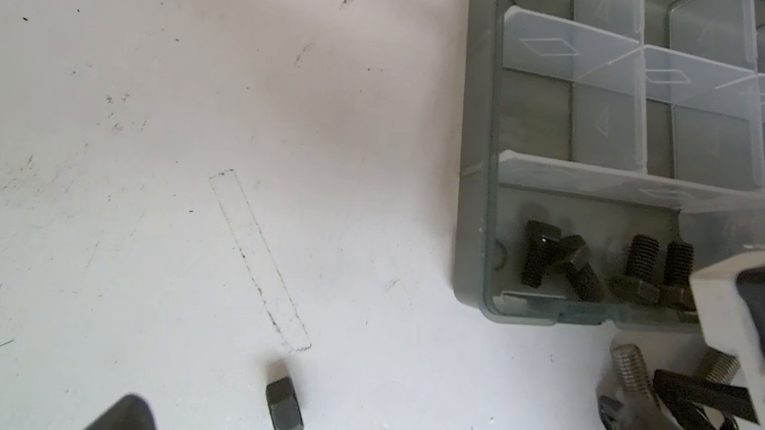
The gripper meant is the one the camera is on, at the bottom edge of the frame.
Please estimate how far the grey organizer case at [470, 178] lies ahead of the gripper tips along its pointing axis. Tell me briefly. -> Approx. 14.8 centimeters.
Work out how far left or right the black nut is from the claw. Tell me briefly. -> Around 4.3 centimeters to the left.
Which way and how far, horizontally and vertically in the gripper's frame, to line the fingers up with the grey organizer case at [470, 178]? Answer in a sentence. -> It's 4.3 centimeters to the right and 2.8 centimeters down in the gripper's frame.
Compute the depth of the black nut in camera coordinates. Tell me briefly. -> Maybe 20.1 centimeters.
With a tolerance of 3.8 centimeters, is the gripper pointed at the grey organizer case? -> no
